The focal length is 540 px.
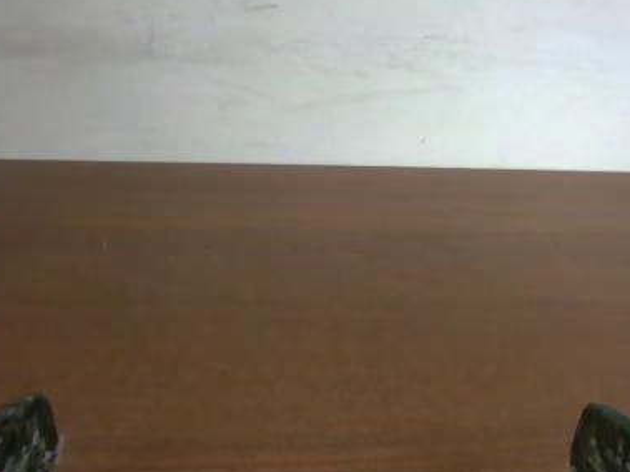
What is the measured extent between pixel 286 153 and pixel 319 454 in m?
0.390

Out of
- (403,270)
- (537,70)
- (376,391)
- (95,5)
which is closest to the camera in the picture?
(376,391)

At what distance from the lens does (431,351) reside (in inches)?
14.24

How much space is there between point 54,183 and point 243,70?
0.753 feet

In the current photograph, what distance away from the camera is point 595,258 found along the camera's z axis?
1.533 ft

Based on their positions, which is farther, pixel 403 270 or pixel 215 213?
pixel 215 213

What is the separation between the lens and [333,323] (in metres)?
0.385

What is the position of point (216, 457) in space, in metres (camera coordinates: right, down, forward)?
(-0.052, 0.118, 0.287)

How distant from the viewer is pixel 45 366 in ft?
1.118

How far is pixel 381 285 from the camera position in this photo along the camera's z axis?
42.7cm

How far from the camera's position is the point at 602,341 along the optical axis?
0.374 m

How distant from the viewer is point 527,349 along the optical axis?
366 millimetres

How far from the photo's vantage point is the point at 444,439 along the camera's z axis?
30.0 cm

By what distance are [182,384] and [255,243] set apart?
169mm

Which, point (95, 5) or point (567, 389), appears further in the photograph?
point (95, 5)

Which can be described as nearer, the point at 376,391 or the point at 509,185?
the point at 376,391

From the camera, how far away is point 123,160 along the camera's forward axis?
61.9 cm

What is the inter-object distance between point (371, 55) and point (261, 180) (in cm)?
17.5

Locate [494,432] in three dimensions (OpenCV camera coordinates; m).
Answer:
(0.102, 0.112, 0.304)

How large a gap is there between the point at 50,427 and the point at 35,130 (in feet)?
1.931

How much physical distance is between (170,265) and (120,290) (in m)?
0.046

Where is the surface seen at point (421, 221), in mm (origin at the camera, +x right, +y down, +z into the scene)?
(102, -14, 515)

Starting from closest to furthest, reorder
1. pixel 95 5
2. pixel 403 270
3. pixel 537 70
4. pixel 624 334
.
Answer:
pixel 624 334 → pixel 403 270 → pixel 95 5 → pixel 537 70
